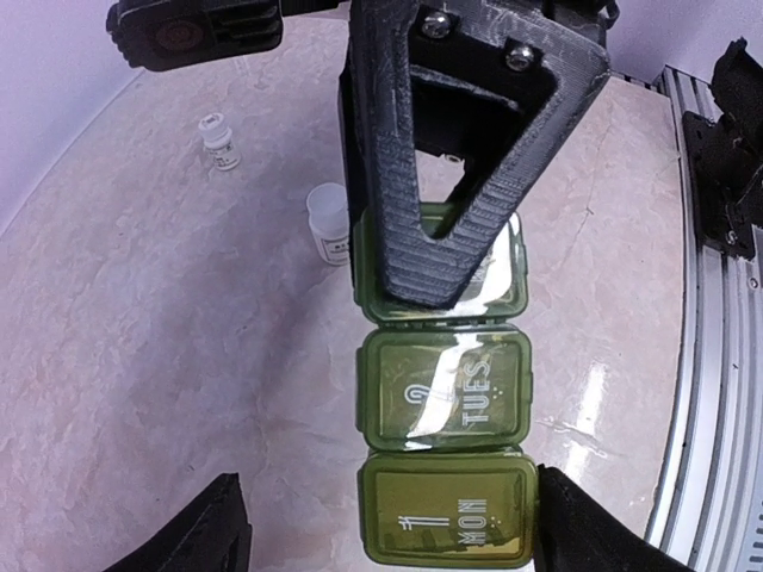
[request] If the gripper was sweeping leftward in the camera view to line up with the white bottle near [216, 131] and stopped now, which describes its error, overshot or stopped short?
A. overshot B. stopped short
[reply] B
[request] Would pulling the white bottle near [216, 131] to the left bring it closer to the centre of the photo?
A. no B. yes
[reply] A
